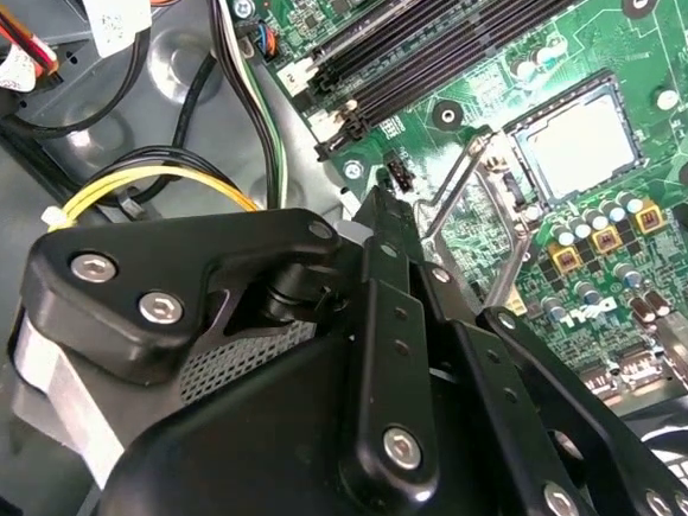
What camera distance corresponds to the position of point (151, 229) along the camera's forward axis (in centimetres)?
8.7

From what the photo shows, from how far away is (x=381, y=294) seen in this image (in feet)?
0.32

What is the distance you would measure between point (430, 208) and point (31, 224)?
0.17 meters

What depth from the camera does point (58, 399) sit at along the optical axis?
0.243 feet

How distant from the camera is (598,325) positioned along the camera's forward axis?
231 millimetres

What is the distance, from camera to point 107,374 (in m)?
0.07

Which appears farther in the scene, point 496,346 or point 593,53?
point 593,53

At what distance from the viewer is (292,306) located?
0.11 meters

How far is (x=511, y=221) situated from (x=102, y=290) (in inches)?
6.82

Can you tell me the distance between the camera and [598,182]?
0.19 metres

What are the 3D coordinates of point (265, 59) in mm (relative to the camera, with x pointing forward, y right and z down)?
(170, -29, -72)

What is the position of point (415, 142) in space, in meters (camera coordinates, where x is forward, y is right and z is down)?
(0.189, 0.029, -0.047)

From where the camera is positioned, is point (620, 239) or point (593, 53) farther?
point (620, 239)

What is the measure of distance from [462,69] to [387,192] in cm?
5.5

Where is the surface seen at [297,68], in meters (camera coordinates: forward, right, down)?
(0.158, -0.016, -0.064)

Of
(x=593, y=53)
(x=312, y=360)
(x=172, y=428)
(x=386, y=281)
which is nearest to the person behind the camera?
(x=172, y=428)

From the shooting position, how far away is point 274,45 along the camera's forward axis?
0.16m

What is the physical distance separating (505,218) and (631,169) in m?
0.05

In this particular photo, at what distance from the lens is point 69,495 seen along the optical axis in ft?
0.51

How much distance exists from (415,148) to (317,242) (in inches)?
3.82

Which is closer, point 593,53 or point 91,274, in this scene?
point 91,274

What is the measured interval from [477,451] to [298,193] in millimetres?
154

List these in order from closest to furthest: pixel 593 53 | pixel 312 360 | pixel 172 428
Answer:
pixel 172 428 → pixel 312 360 → pixel 593 53
